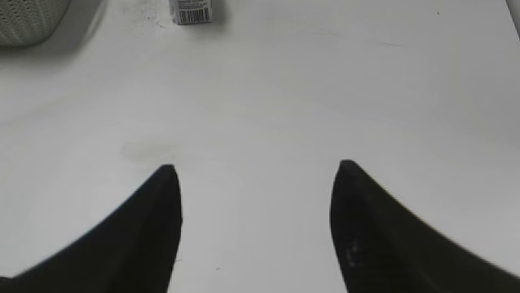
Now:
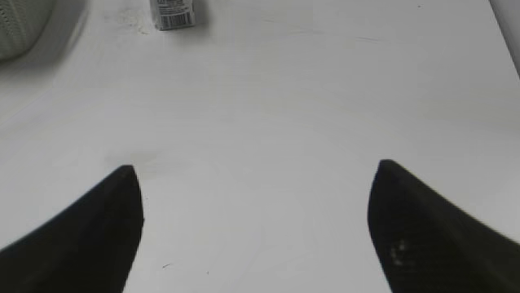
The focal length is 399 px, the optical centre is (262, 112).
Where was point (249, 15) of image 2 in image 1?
[267, 13]
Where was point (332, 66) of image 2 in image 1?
[348, 68]
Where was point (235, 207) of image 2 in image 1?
[246, 205]
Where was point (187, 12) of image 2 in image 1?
[206, 8]
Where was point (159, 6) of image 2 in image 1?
[178, 1]
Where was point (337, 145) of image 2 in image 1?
[350, 149]
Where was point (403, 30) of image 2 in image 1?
[421, 36]
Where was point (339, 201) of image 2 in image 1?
hidden
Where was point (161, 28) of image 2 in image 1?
[179, 22]
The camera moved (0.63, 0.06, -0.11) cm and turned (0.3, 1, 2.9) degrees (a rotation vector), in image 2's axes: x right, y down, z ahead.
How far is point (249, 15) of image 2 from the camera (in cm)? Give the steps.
In image 1: (267, 13)
Lens distortion: small
With the camera's turn undone = (267, 13) rotated by (-0.3, -1, -2.9) degrees = (255, 15)
Parallax in x = 255 - 249 = 6 px, too small to triangulate
Depth by eye: about 45.5 cm
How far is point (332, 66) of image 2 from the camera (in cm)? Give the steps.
In image 1: (348, 68)
Lens distortion: small
With the camera's turn undone = (348, 68) rotated by (-0.3, -1, -2.9) degrees = (338, 66)
Parallax in x = 338 - 332 = 6 px, too small to triangulate
Depth by eye: about 41.3 cm
